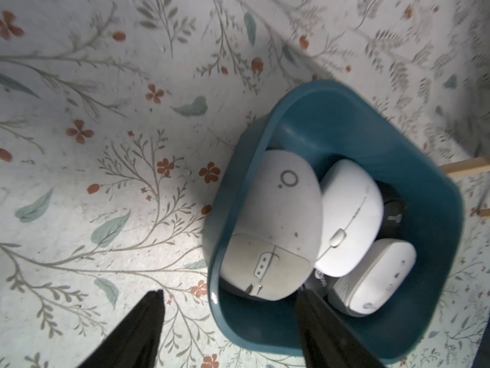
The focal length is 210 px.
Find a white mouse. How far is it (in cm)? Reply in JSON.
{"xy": [273, 247], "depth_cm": 12.2}
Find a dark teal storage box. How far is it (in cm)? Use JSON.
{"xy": [322, 123], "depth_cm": 16.7}
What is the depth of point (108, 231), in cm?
15.0
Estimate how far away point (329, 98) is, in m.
0.133
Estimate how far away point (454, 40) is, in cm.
26.4
